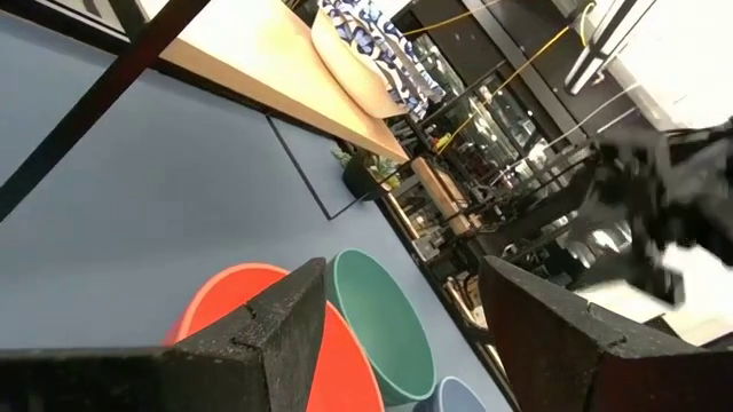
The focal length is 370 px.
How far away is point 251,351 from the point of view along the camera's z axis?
5.6cm

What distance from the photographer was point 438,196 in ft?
4.242

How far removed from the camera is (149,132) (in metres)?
0.307

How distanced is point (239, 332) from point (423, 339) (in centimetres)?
33.7

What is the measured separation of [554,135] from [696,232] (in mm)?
1961

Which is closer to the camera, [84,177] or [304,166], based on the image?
[84,177]

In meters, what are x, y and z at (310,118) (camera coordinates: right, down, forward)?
(-0.038, -0.058, 0.240)

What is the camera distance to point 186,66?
0.150 metres

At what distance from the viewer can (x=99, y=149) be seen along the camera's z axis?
25.7 centimetres

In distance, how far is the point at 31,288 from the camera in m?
0.184

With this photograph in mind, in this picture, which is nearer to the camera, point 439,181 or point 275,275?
point 275,275

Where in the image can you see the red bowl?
(223,303)

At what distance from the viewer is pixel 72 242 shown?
0.211 meters

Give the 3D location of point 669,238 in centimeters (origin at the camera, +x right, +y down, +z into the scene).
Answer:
(27.6, 2.8, 33.7)

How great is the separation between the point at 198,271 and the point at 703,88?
2.312 metres

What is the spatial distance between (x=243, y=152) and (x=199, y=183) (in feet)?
0.311

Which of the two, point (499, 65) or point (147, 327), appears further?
point (499, 65)

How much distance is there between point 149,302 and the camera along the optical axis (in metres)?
0.228
